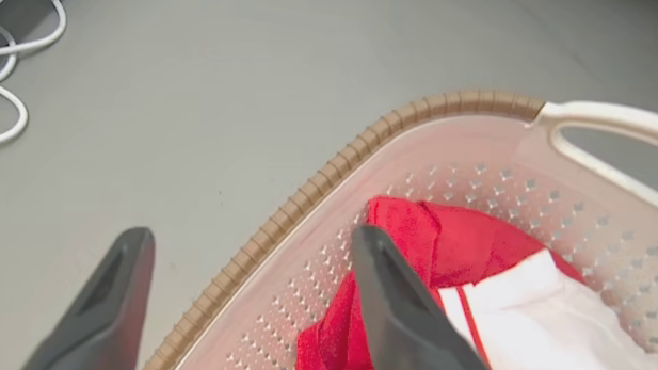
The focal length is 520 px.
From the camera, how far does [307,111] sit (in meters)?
0.457

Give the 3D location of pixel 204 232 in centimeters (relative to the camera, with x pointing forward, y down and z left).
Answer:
(41.5, 3.9, 10.1)

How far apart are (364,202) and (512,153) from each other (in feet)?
0.255

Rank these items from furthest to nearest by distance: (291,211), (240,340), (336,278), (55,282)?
(55,282) > (336,278) > (240,340) > (291,211)

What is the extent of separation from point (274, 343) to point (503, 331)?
125 mm

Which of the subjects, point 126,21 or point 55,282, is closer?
point 55,282

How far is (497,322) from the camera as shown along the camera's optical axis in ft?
0.898

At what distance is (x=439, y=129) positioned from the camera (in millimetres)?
269

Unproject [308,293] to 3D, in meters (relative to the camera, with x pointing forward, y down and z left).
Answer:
(0.305, 0.064, 0.012)

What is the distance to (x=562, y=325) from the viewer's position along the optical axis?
0.280 meters

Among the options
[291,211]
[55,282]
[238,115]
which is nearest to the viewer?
[291,211]

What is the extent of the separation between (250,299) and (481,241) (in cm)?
12.9

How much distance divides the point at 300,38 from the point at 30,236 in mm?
303

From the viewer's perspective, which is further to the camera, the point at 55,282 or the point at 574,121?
the point at 55,282

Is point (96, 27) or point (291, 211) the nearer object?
point (291, 211)

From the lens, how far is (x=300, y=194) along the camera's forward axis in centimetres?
24.2

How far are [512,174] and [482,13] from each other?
9.75 inches

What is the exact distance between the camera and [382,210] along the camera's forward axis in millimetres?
286

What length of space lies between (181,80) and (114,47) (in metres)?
0.092

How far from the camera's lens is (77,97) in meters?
0.491

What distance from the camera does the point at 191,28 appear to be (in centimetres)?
51.4

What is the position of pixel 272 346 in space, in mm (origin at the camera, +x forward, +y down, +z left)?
(303, 95, 33)

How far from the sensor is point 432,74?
46.0 cm
